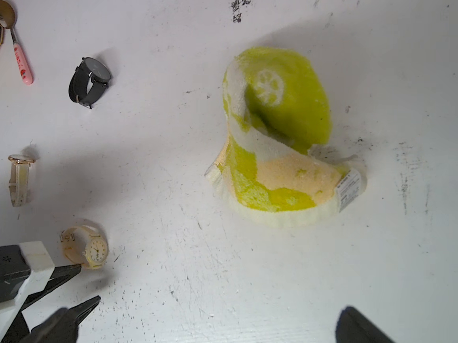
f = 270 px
Operator: Estimate the vertical offset, in the end effector's frame, from the end-effector axis to the black watch at <93, 72>. Use centimeters. Round it.
Robot: I'd say 4 centimetres up.
Operator: how much further forward from the fingertips to the black watch at <93, 72>
Use centimeters. Round it.
Robot: Looks like 32 centimetres.
Operator: Looking at the gripper, is the cloth at <286, 189> off to its left or its right?
Robot: My answer: right.
Operator: The cloth at <286, 189> — depth? Use centimeters. Round it.
Robot: Roughly 22 centimetres from the viewpoint.
